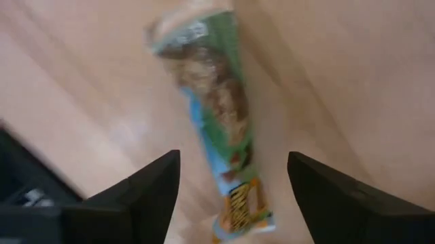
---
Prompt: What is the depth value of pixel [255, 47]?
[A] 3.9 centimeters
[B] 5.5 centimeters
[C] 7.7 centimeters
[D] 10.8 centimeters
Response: [D] 10.8 centimeters

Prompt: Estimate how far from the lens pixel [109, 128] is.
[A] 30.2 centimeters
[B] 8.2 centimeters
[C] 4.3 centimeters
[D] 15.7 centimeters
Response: [D] 15.7 centimeters

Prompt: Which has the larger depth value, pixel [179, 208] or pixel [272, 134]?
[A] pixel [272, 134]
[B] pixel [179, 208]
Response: [B] pixel [179, 208]

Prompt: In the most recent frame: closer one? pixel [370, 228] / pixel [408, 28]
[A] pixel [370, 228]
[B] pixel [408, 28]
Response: [A] pixel [370, 228]

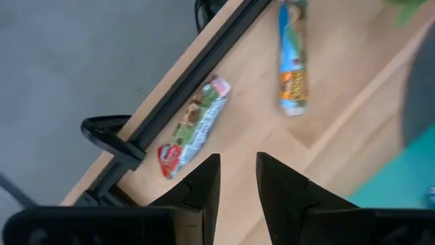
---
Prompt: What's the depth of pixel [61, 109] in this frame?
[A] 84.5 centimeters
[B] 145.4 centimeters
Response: [A] 84.5 centimeters

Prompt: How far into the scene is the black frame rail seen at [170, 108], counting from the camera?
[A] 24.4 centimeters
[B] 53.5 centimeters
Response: [A] 24.4 centimeters

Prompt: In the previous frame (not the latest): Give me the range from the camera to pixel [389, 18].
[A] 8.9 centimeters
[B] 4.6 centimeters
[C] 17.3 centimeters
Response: [A] 8.9 centimeters

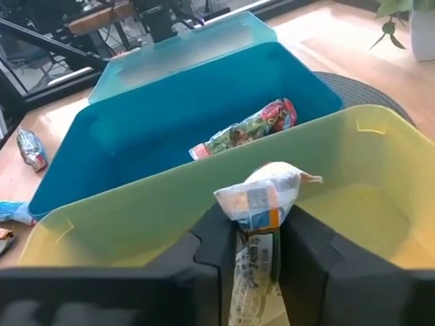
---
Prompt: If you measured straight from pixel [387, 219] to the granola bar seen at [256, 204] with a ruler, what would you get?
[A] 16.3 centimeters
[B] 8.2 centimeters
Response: [A] 16.3 centimeters

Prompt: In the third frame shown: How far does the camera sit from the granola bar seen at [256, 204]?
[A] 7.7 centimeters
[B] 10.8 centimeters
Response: [A] 7.7 centimeters

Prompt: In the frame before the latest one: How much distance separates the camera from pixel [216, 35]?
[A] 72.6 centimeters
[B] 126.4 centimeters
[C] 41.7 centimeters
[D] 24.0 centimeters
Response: [D] 24.0 centimeters

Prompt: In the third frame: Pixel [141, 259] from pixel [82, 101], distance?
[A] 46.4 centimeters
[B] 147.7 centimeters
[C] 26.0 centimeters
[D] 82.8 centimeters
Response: [A] 46.4 centimeters

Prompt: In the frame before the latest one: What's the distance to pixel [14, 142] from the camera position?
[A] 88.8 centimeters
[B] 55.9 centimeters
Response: [A] 88.8 centimeters

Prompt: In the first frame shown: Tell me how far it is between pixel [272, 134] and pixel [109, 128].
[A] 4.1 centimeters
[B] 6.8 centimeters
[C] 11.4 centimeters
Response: [C] 11.4 centimeters

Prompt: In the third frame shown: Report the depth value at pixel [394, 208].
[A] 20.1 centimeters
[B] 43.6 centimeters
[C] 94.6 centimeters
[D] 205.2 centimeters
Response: [A] 20.1 centimeters

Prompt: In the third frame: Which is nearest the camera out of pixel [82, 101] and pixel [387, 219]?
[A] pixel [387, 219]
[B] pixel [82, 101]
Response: [A] pixel [387, 219]

